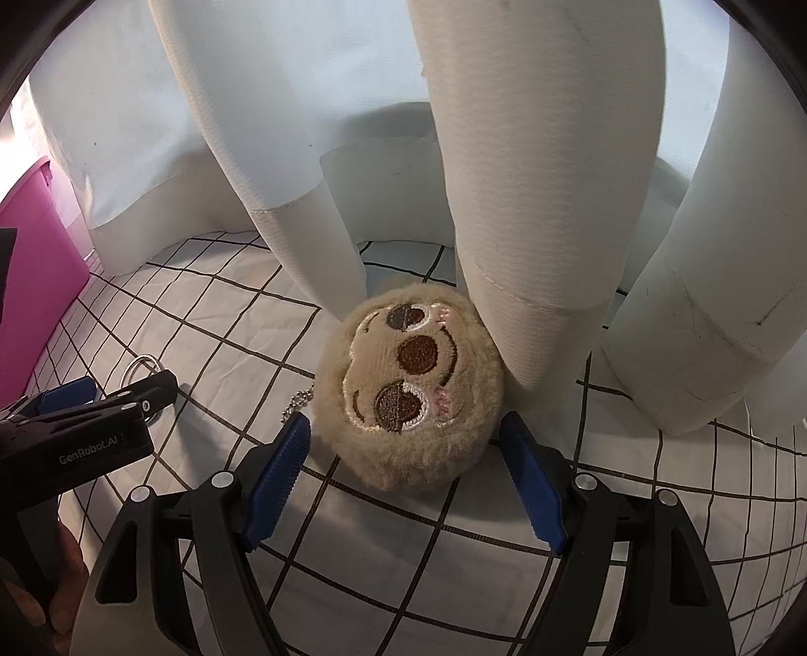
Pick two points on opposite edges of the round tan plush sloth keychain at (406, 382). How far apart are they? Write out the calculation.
Real size ≈ 6.5 cm
Endpoints: (346, 318), (478, 459)
Size in the image = √((478 - 346)² + (459 - 318)²) = 193 px
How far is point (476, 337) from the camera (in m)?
0.099
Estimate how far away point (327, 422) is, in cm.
9.0
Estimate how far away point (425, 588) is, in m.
0.089
